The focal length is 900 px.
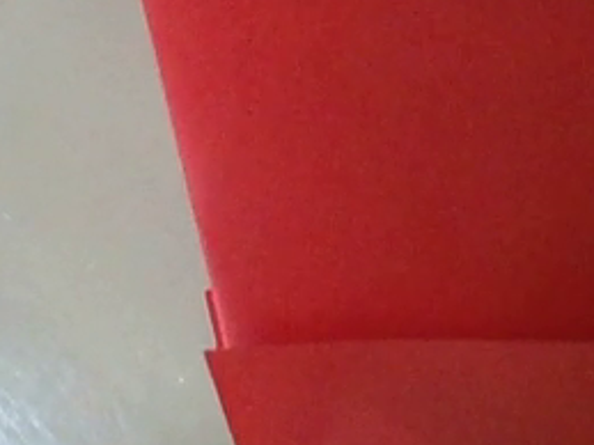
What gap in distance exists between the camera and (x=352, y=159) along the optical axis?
11.6 cm

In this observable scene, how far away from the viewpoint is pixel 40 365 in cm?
16.8

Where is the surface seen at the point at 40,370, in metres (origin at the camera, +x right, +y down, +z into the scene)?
(-0.049, 0.028, 0.168)

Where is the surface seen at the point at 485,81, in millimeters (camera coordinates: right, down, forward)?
(21, -16, 105)

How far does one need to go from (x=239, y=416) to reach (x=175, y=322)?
0.74 inches

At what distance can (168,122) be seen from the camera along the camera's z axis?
135 mm

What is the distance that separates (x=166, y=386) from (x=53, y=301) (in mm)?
28

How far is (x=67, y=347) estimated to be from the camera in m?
0.161

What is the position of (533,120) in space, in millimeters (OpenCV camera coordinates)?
(26, -11, 103)

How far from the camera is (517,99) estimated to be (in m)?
0.103

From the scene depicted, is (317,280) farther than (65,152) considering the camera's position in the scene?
No

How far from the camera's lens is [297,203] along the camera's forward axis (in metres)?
0.122

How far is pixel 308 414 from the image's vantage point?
12.9 centimetres

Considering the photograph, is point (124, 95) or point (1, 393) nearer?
point (124, 95)

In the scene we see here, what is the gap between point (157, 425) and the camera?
0.500 ft

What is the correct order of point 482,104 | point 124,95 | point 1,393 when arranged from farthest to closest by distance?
1. point 1,393
2. point 124,95
3. point 482,104

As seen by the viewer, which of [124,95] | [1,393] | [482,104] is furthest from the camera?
[1,393]

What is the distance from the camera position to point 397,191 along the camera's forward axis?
114 mm

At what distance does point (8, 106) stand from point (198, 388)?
0.061 meters

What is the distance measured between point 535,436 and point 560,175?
0.032 metres

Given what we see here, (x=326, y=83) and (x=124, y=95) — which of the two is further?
(x=124, y=95)

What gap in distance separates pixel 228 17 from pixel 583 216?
52 mm

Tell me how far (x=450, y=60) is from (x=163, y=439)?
8.2cm
